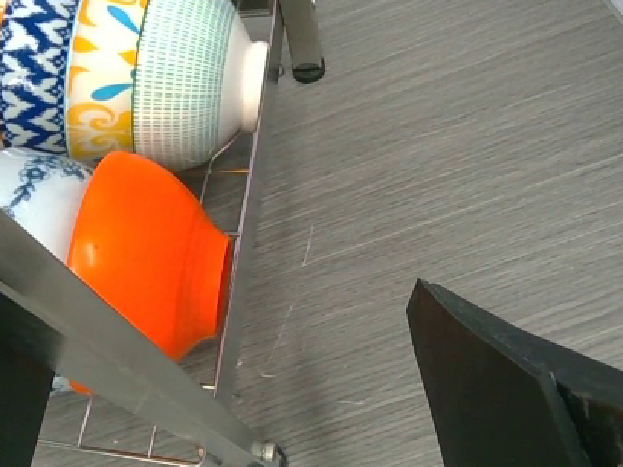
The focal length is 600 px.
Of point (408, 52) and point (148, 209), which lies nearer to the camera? Of the two, point (408, 52) and point (148, 209), the one nearest the camera is point (148, 209).
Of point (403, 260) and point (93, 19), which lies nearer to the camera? Of the two, point (403, 260) and point (93, 19), the one nearest the camera is point (93, 19).
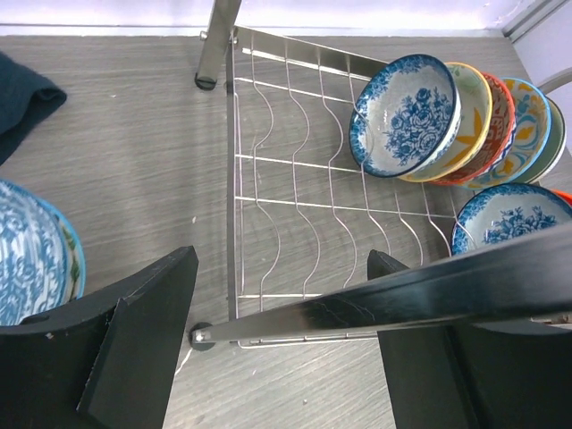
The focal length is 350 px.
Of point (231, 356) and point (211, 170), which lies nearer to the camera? Of the two, point (231, 356) and point (211, 170), the one nearest the camera is point (231, 356).
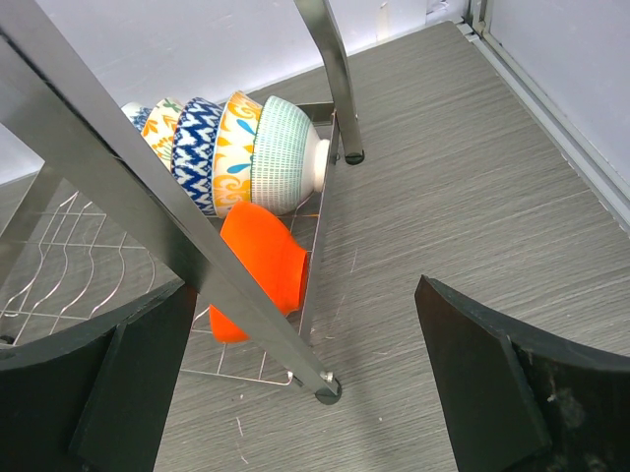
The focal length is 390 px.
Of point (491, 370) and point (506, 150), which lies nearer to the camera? Of the two, point (491, 370) and point (506, 150), the one nearest the camera is point (491, 370).
